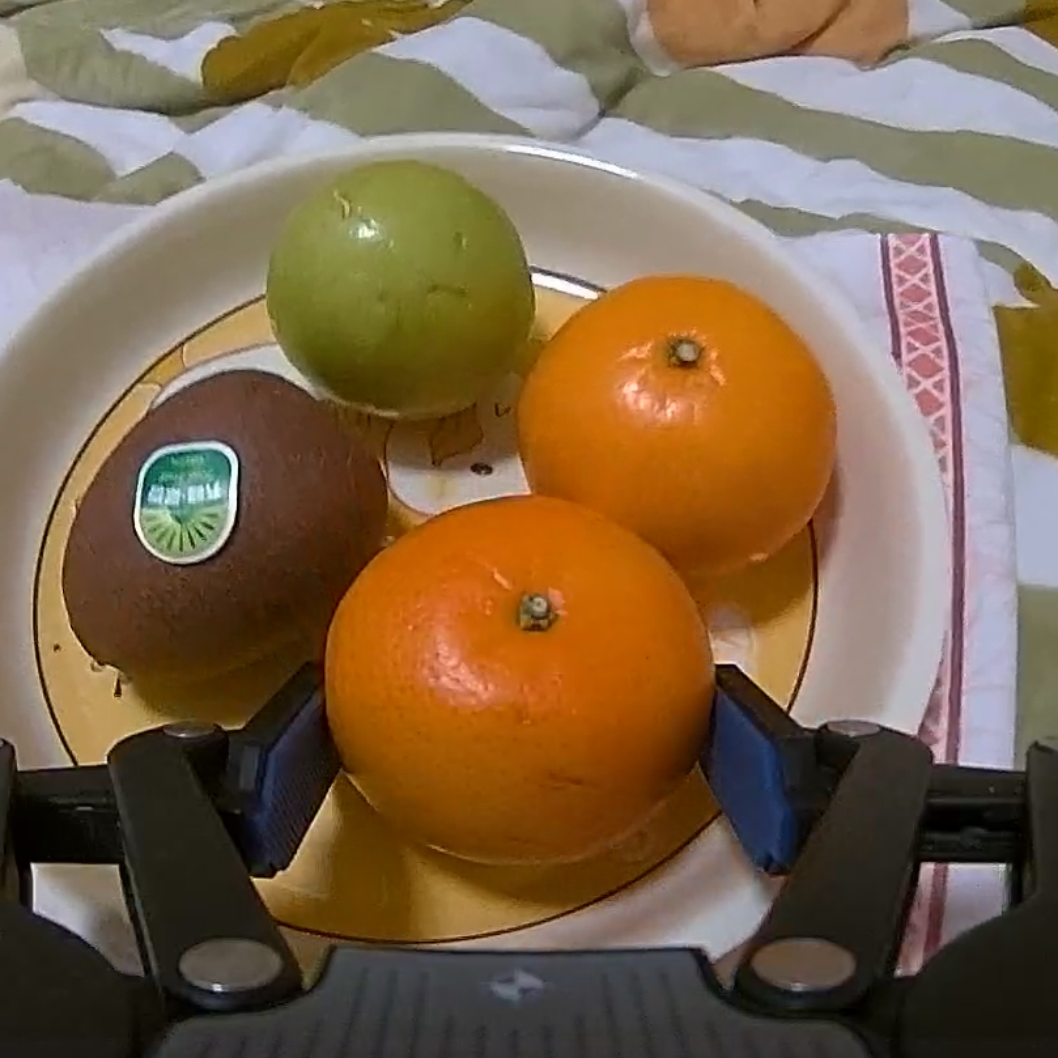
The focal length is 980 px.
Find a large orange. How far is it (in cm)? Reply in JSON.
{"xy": [517, 665], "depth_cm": 11.4}
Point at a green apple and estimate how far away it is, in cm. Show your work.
Pixel: (402, 293)
Endpoints: (309, 198), (495, 383)
Span in pixels = sqrt((495 - 309)**2 + (383 - 198)**2) = 262 px
Physical span ~ 5.4 cm
Depth = focal length * physical span / span in pixels = 980 * 5.4 / 262 = 20.2 cm
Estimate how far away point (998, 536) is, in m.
0.20
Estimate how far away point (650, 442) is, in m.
0.16
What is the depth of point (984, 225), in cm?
53.3
